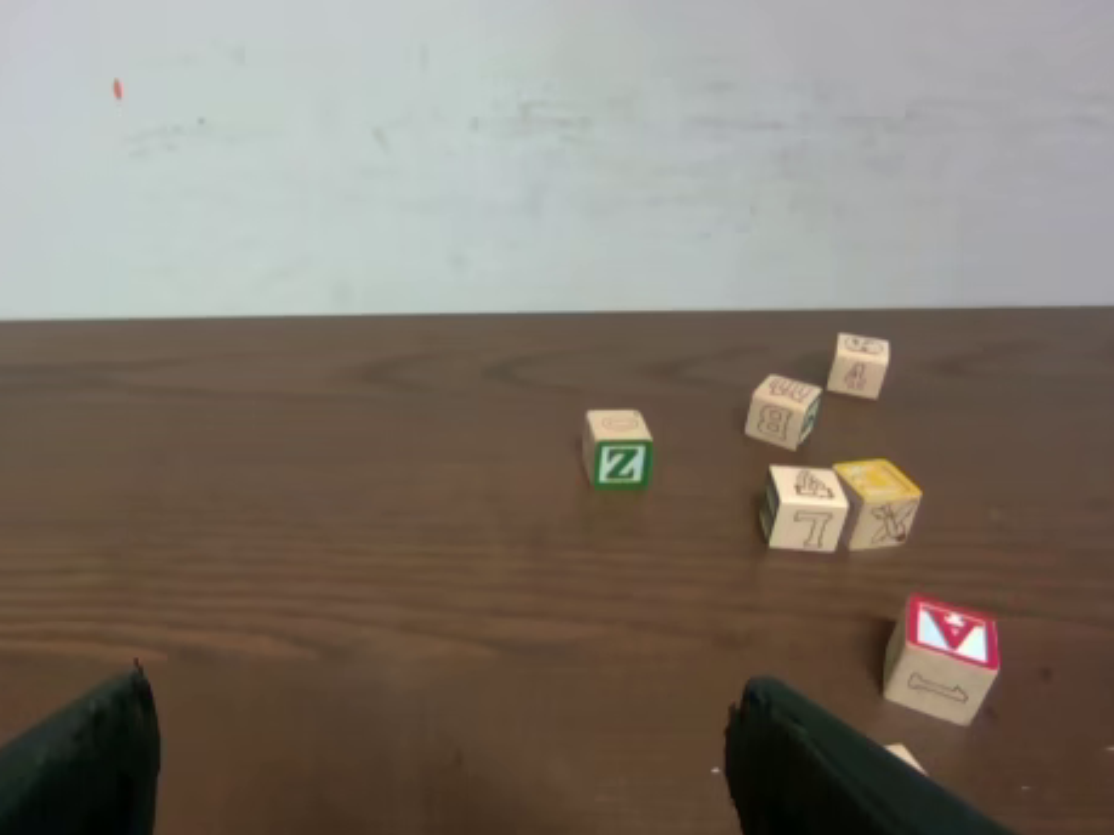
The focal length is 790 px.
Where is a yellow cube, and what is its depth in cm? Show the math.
Location: (877, 506)
Opposite edges: (873, 460), (889, 546)
Span in pixels = √((889 - 873)² + (546 - 460)²) = 87 px
Physical span ≈ 4.1 cm
Depth = focal length · physical span / span in pixels = 790 · 4.1 / 87 = 37.2 cm
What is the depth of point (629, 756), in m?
0.28
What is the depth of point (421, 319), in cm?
59.8
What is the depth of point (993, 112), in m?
0.54
